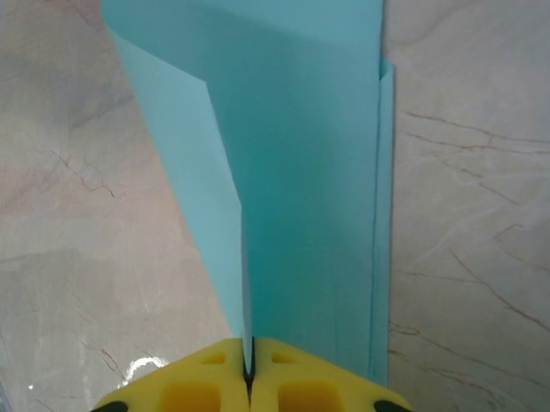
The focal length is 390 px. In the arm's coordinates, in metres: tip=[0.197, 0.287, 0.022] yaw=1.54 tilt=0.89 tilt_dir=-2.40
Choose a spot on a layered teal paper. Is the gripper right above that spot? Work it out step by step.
Layered teal paper: pixel (260, 79)
Spot straight below the gripper: (282, 350)
Offset right in the picture: about -0.003 m
Offset up in the picture: about 0.076 m
Picture right, in the arm's axes = (cos(yaw), sin(yaw)) = (cos(1.54), sin(1.54)) = (0.031, 1.000)
Picture up, in the arm's axes = (-sin(yaw), cos(yaw)) = (-1.000, 0.031)
Move = offset right * picture right + offset up * picture up = -0.003 * (0.031, 1.000) + 0.076 * (-1.000, 0.031) = (-0.076, -0.001) m
Target = tip + move = (0.197, 0.287) + (-0.076, -0.001) = (0.121, 0.286) m
Distance to move = sqrt((-0.076)^2 + (-0.001)^2) = 0.076 m
Lined up (within 0.02 m)? 0.076 >= 0.02, so no
